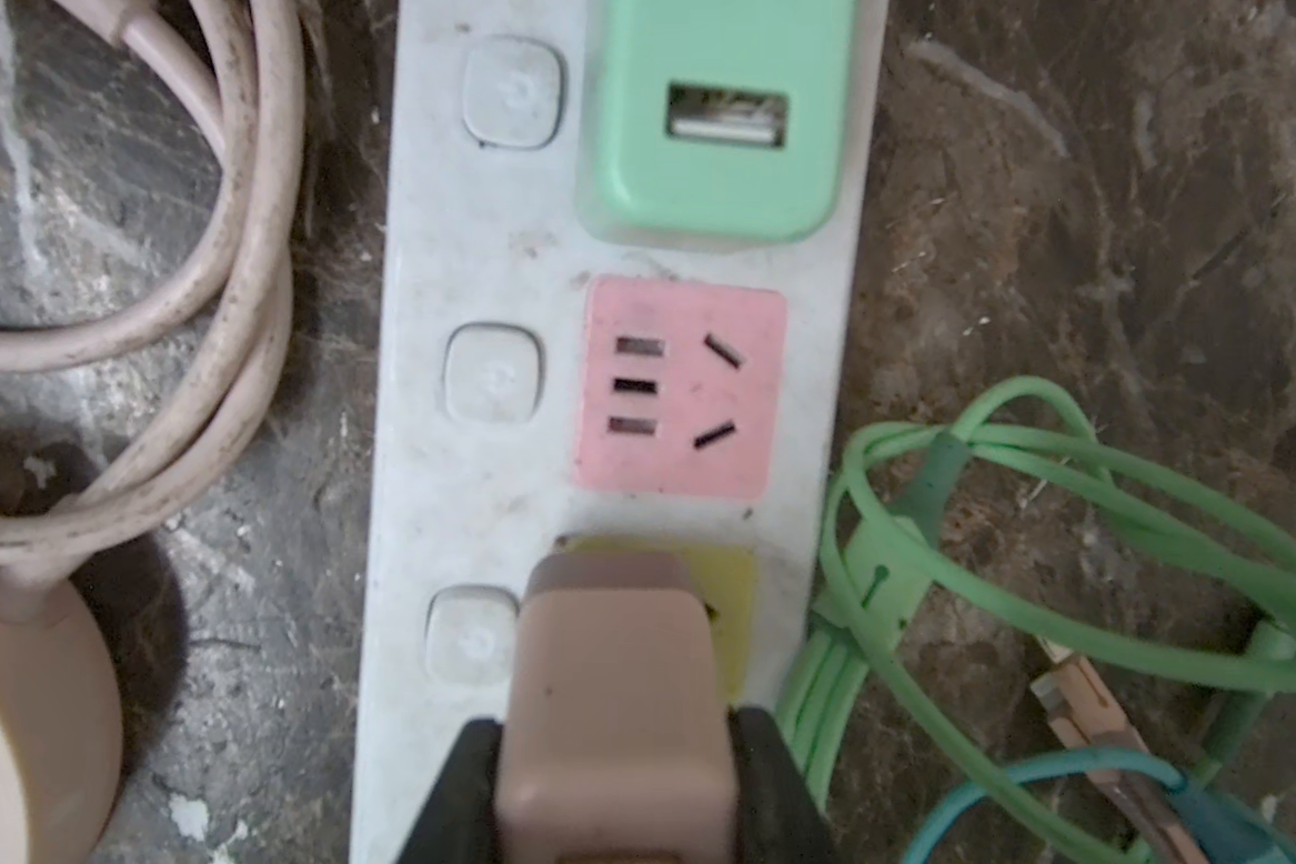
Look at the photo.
Operator: What gripper opening do I need for the free pink socket at (681, 364)? I need it in centimeters. Answer in a sentence.
Robot: The breadth of the free pink socket at (681, 364) is about 3.3 cm.
Operator: At what distance from the camera does the power strip at (511, 429) appear? I need it in centimeters. Tell me briefly.
Robot: The power strip at (511, 429) sits 12.2 cm from the camera.
Operator: Where along the depth axis is the free pink socket at (681, 364), counting from the camera? I need it in centimeters. Answer in a sentence.
Robot: From the lens, the free pink socket at (681, 364) is about 12.4 cm away.
Operator: Between the free pink socket at (681, 364) and the power strip at (511, 429), what's the distance? I need it in centimeters. Answer in a sentence.
Robot: A string stretched from the free pink socket at (681, 364) to the power strip at (511, 429) would measure 3.0 cm.
